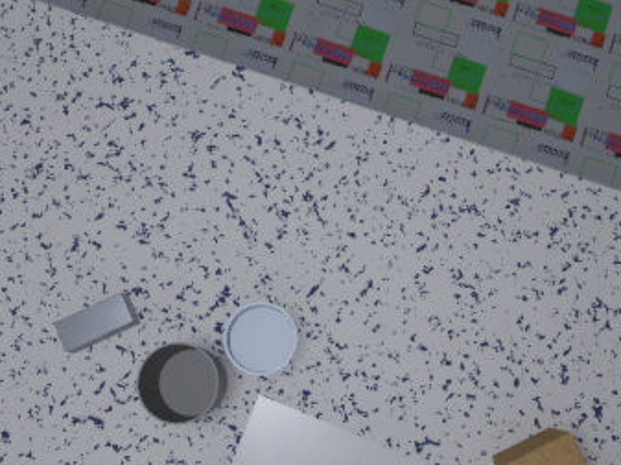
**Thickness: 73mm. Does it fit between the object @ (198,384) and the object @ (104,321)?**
no

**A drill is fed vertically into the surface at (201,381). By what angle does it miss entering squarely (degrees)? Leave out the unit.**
0

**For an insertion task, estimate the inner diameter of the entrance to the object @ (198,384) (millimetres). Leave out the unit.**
58

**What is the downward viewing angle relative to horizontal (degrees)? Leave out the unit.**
80

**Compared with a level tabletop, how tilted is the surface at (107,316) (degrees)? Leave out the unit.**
0

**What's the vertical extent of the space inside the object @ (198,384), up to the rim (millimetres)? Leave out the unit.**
69

